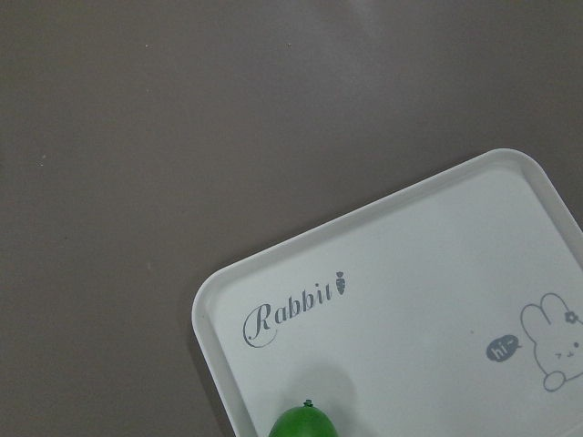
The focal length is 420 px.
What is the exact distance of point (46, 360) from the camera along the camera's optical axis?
29.5cm

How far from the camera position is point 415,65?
1.255ft

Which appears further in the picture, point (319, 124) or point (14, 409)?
point (319, 124)

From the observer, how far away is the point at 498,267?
1.104 feet

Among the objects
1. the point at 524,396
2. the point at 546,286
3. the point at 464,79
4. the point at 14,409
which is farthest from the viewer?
the point at 464,79

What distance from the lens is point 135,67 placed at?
1.179ft

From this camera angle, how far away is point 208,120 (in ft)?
1.16

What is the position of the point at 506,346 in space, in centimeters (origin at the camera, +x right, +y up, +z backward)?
(16.2, -9.5, -32.1)

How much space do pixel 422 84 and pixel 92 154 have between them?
0.29 m

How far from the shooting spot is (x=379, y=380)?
0.31m

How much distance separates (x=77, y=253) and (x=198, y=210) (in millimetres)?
93

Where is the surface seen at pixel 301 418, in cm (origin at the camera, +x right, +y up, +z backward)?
(0.6, -12.4, -26.6)

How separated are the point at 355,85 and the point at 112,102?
20.6 cm

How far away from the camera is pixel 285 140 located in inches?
13.89

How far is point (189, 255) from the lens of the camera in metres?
0.32

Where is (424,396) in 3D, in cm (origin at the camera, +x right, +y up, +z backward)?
(9.6, -12.7, -30.7)

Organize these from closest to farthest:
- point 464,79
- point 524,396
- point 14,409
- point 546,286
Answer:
point 14,409 < point 524,396 < point 546,286 < point 464,79

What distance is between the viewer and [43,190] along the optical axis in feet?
1.07

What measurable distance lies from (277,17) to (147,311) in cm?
27.8

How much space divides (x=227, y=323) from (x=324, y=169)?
144 millimetres

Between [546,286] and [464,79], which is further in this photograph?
[464,79]

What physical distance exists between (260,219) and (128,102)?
0.15 metres

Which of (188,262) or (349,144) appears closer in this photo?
(188,262)
